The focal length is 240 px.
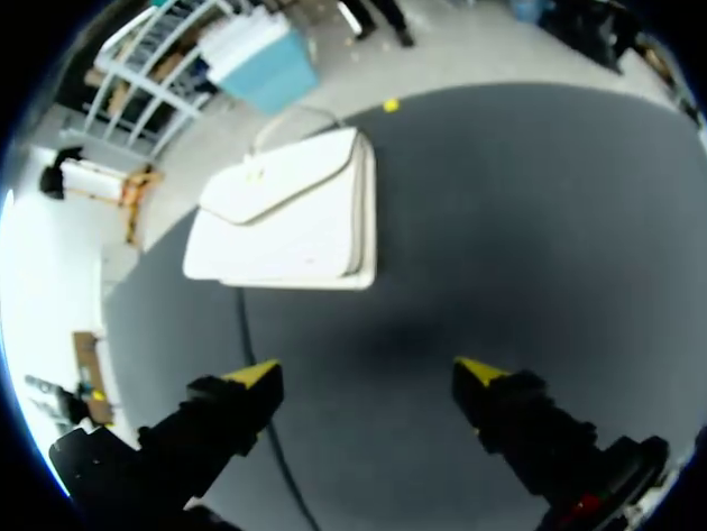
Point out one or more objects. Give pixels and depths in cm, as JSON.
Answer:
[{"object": "white bag", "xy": [290, 214], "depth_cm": 17.2}]

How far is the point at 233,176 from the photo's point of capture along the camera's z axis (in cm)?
21.2

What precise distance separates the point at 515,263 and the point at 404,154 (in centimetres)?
14.1

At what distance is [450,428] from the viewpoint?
159 millimetres

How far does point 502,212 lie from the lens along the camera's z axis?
0.169 meters

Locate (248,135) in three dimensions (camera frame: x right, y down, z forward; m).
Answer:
(-0.797, -0.979, 1.482)

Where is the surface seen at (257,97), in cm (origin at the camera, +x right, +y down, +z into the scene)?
(-65.1, -112.1, 120.6)

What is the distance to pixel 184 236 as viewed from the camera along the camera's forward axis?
1.094 feet

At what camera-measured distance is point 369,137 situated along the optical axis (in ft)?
0.738

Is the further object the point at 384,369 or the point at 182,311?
the point at 182,311

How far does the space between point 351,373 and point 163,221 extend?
2.671 m

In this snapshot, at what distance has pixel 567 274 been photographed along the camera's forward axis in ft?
0.460

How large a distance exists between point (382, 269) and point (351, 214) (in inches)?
2.56

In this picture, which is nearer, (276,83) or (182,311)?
(182,311)

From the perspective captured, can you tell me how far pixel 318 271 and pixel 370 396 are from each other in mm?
124

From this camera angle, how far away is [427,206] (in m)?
0.194

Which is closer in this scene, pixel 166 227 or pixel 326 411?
pixel 326 411

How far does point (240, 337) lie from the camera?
25.3 centimetres
